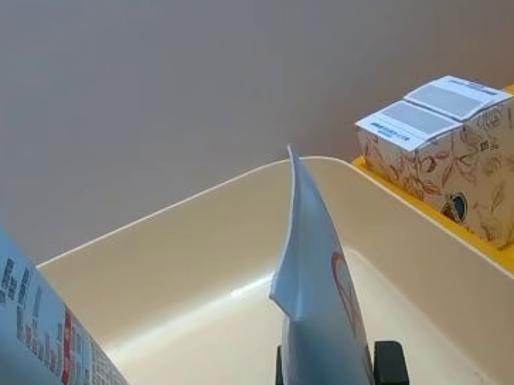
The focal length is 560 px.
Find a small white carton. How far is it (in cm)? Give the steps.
Location: (442, 143)
Edges: (426, 202), (494, 89)
Size in pixels = sqrt((494 - 426)^2 + (202 - 89)^2) = 132 px
Actual size ≈ 7.4 cm
Depth = focal length * actual size / size in pixels = 560 * 7.4 / 132 = 31.4 cm
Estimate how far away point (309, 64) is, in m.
0.361
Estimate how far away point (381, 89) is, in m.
0.390
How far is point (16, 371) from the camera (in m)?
0.162
